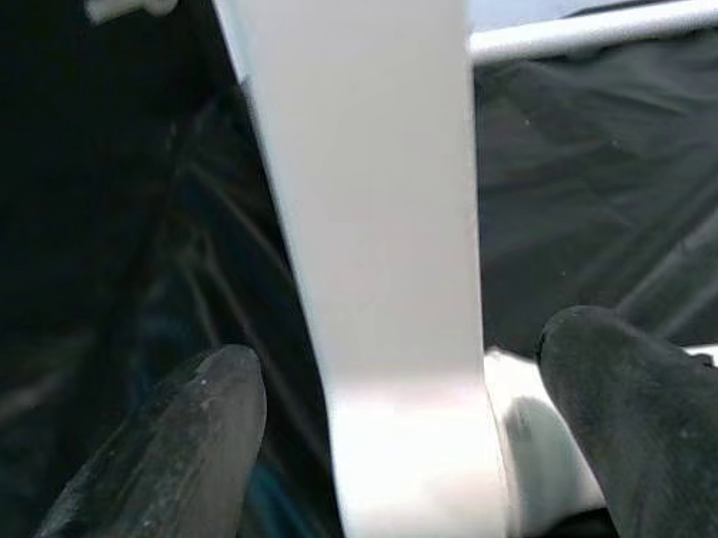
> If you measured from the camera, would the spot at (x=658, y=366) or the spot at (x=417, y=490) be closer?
the spot at (x=658, y=366)
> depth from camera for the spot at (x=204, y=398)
8 cm
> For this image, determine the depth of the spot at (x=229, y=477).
8 cm
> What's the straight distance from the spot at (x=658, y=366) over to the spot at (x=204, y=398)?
6 cm
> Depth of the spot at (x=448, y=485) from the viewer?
12 cm
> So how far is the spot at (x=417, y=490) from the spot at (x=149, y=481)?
7 cm
